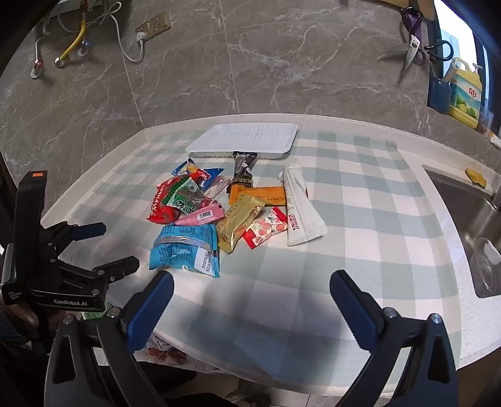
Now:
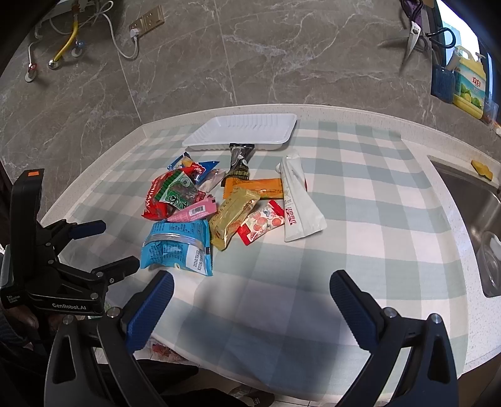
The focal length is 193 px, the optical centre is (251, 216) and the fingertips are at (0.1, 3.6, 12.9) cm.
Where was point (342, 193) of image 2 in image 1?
[341, 201]
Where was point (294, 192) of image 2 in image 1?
[296, 200]
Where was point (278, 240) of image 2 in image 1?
[282, 244]
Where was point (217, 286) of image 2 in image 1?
[225, 286]
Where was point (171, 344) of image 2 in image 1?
[180, 342]
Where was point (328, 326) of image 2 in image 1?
[330, 323]
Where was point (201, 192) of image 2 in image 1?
[206, 198]
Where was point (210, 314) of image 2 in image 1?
[219, 313]
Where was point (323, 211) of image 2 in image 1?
[323, 217]
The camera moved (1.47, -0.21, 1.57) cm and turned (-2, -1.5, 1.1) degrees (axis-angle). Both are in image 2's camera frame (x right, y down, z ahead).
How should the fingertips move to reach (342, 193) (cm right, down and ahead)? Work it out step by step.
Same point in image 1: (341, 201)
Lens distortion: small
Corrected for the turn = (341, 201) rotated by (2, 1.5, -1.1) degrees = (347, 192)
Disparity in x = 347 - 342 = 5 px, too small to triangulate
Estimated depth ≈ 28.6 cm
Right of the camera ≈ 14.8 cm
Down from the camera ≈ -3.6 cm
Offset = (right, down, depth) - fingertips = (14.8, -3.6, 28.6) - (0.1, 3.6, 12.9) = (14.7, -7.2, 15.7) cm
Would the fingertips close on that exact spot? no
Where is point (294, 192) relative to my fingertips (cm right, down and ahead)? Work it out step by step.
Same point in image 1: (296, 200)
Lens distortion: small
Corrected for the turn = (296, 200) rotated by (2, 1.5, -1.1) degrees = (301, 192)
Disparity in x = 301 - 294 = 7 px, too small to triangulate
Estimated depth ≈ 25.4 cm
Right of the camera = (x - centre x) × depth / focal length = (294 - 251) × 25.4 / 193 = 5.7 cm
Down from the camera = (y - centre y) × depth / focal length = (192 - 216) × 25.4 / 193 = -3.2 cm
Offset = (right, down, depth) - fingertips = (5.7, -3.2, 25.4) - (0.1, 3.6, 12.9) = (5.6, -6.8, 12.5) cm
Would the fingertips close on that exact spot? no
